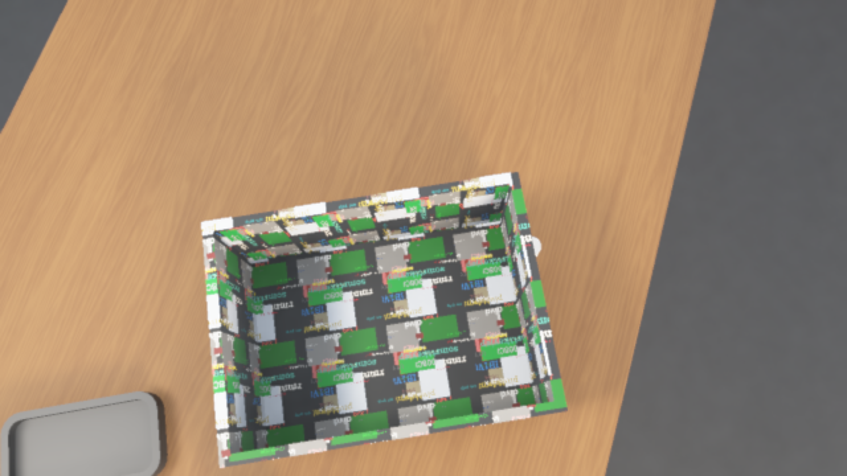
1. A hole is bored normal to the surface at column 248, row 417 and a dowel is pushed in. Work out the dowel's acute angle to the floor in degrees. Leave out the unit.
0
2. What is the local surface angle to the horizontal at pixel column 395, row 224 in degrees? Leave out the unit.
90
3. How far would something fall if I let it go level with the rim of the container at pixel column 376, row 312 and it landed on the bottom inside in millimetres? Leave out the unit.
112
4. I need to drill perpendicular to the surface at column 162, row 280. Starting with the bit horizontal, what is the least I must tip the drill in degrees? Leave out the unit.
90
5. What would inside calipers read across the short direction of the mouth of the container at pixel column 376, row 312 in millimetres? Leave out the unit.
179
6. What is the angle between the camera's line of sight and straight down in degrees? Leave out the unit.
15
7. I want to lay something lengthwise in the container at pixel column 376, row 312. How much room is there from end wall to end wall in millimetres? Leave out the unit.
249
